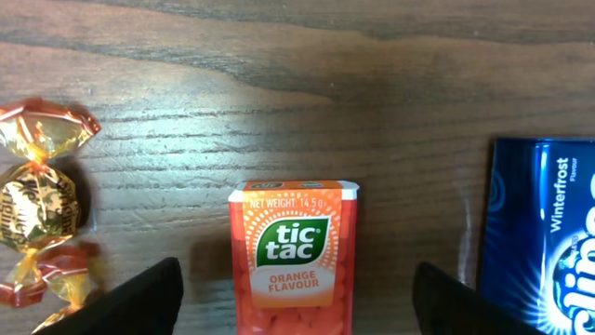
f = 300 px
(1) If paper is unrolled rightward across the image from beyond both, which of the gold-wrapped candy at <37, 205> or the blue gum pack at <544, 234> vanishes under it second?
Solution: The blue gum pack
(2) Suppose the gold-wrapped candy at <37, 205> and the blue gum pack at <544, 234> swapped spots. In the image, which side of the blue gum pack at <544, 234> would the gold-wrapped candy at <37, 205> then be on: right or left?
Solution: Right
